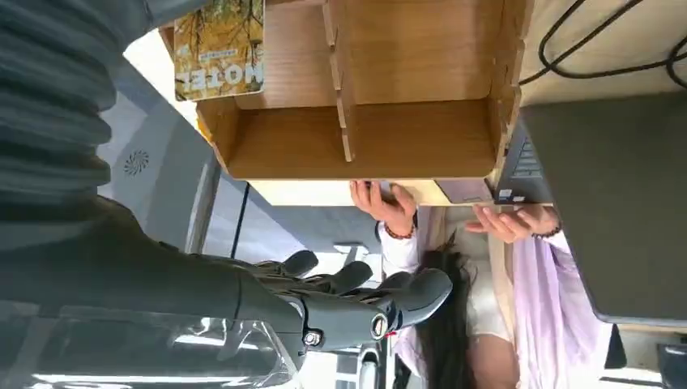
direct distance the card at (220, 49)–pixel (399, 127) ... 12.9 cm
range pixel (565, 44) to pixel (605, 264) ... 19.2 cm
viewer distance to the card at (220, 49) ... 18.2 cm
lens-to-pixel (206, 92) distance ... 18.3 cm
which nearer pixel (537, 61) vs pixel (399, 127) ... Pixel (399, 127)
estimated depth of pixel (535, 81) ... 33.3 cm
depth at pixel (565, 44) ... 29.1 cm
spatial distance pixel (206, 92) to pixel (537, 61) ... 27.9 cm
